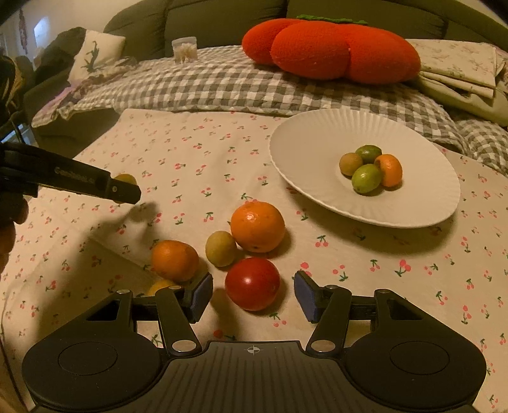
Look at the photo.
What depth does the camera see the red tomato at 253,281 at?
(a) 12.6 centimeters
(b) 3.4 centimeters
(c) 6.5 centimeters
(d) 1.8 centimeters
(a) 12.6 centimeters
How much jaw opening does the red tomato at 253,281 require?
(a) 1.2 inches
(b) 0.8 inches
(a) 1.2 inches
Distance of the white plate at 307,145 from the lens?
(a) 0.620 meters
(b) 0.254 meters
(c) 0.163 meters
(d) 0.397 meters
(b) 0.254 meters
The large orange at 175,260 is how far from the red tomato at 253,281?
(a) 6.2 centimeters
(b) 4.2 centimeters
(a) 6.2 centimeters
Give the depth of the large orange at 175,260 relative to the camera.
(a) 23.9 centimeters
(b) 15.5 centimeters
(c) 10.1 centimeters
(b) 15.5 centimeters
